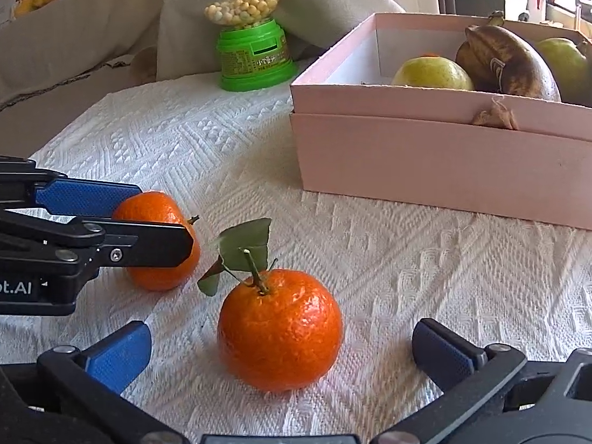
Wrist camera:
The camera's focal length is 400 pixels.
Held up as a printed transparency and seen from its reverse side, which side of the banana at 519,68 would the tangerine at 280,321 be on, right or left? Right
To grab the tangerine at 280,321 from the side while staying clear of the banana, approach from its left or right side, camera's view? Left
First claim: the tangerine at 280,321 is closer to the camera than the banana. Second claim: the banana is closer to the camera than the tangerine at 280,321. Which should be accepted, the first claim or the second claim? The first claim
